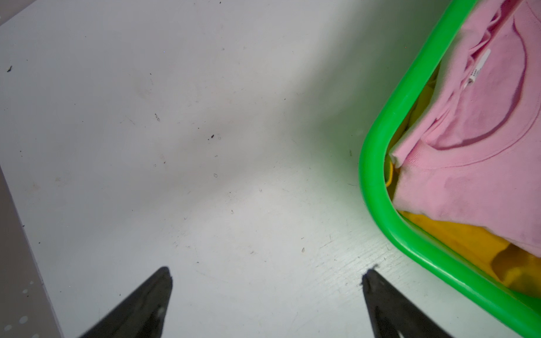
In the actual world, the point at 106,217 is how far from the point at 449,71? 395 mm
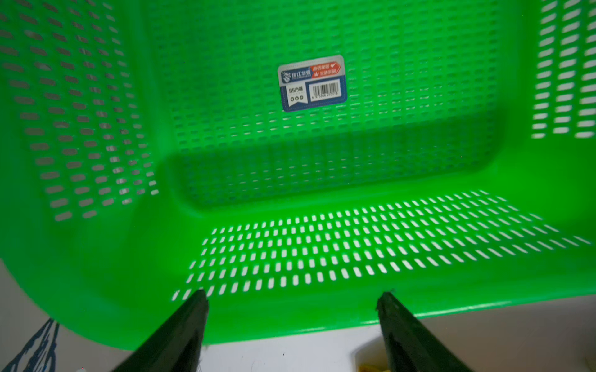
In the actual world, the point at 339,267 is how far from the point at 88,246? 149 mm
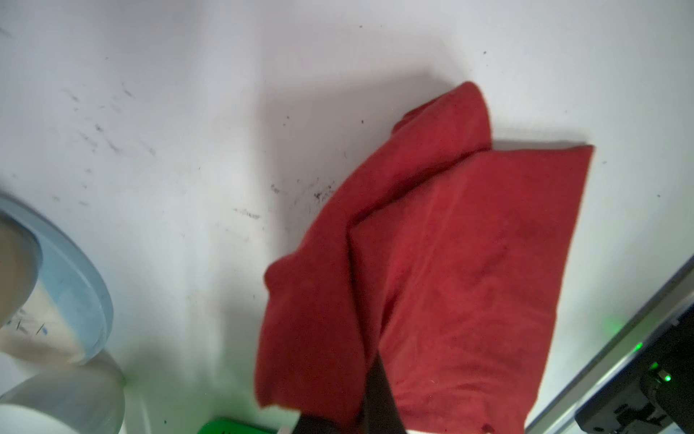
In the actual world, the point at 532,195 is how far from the point at 609,44? 85 mm
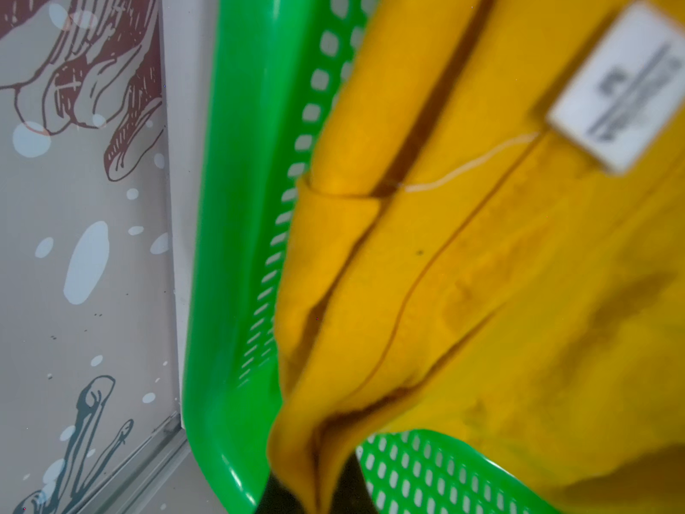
In the actual world, the point at 47,325 is how far from the point at 480,409? 272 mm
